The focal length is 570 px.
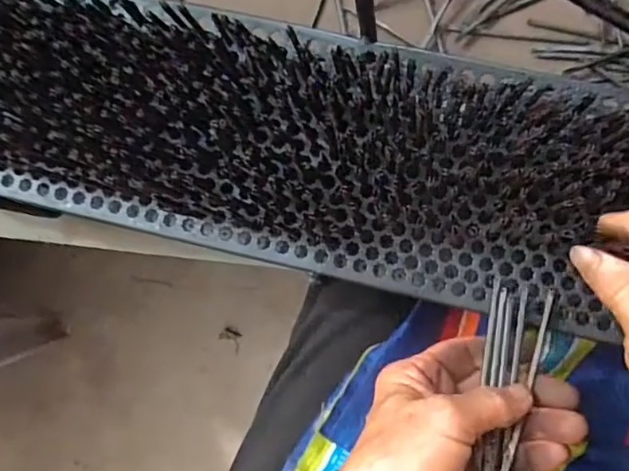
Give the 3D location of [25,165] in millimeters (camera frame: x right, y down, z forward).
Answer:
(-174, -43, 363)

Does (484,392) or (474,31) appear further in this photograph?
(474,31)

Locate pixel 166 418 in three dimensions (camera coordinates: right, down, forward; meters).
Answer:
(-0.249, 0.313, 0.998)

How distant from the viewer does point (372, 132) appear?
0.339 meters

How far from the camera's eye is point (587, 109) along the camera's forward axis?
0.315 metres

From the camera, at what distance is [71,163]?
0.351 metres

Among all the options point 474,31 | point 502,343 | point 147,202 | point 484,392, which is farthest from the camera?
point 474,31

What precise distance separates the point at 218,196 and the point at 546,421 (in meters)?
0.223

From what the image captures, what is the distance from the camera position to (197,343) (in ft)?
3.260

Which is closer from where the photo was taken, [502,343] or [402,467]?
[402,467]

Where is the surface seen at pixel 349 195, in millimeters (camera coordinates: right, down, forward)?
(23, -24, 336)

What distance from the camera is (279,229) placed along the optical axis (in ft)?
1.116

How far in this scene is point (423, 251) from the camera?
32.8 cm

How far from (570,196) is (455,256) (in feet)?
0.244

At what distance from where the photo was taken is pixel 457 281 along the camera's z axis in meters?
0.323

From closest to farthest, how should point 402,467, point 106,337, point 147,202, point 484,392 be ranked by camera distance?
point 402,467 < point 484,392 < point 147,202 < point 106,337

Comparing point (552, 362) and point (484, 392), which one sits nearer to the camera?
point (484, 392)

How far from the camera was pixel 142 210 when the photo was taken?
35.7 centimetres

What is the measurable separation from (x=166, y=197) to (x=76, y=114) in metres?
0.066

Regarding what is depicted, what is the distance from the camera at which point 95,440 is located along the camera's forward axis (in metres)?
0.994

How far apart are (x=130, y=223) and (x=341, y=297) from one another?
0.167 meters

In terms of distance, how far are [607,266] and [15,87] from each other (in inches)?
12.64

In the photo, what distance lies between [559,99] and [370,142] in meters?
0.113
